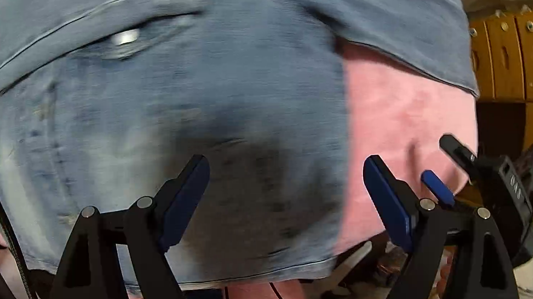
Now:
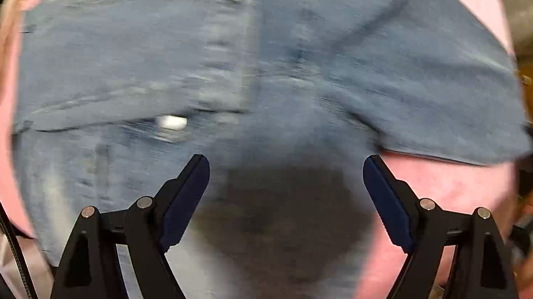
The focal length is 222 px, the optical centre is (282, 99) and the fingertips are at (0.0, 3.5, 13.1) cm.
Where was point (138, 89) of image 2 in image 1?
[96, 10]
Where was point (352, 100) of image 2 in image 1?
[310, 0]
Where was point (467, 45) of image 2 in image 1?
out of view
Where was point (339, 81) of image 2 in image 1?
out of view
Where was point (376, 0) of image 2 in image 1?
out of view
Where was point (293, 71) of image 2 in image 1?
out of view
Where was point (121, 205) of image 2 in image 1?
[73, 146]
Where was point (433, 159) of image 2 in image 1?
[393, 60]
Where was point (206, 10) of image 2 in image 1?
out of view
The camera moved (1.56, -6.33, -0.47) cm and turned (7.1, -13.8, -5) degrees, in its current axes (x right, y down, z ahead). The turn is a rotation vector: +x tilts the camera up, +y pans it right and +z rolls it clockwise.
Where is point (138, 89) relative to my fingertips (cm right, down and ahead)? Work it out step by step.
Same point in image 1: (96, 10)
Lens distortion: too large to triangulate
Depth ≈ 18.6 cm
Right of the camera ≈ -14.1 cm
Down from the camera ≈ -1.1 cm
Offset = (right, down, depth) − fingertips = (-14.1, -1.1, 18.6) − (0.0, 3.5, 13.1) = (-14.1, -4.6, 5.5) cm
Would the fingertips close on that exact spot? no
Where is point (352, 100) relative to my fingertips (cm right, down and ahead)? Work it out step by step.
Same point in image 1: (310, 0)
Lens distortion: too large to triangulate
Depth ≈ 19.0 cm
Right of the camera ≈ 6.2 cm
Down from the camera ≈ 0.0 cm
Offset = (right, down, depth) − fingertips = (6.2, 0.0, 19.0) − (0.0, 3.5, 13.1) = (6.2, -3.5, 5.9) cm
Would the fingertips close on that exact spot? no
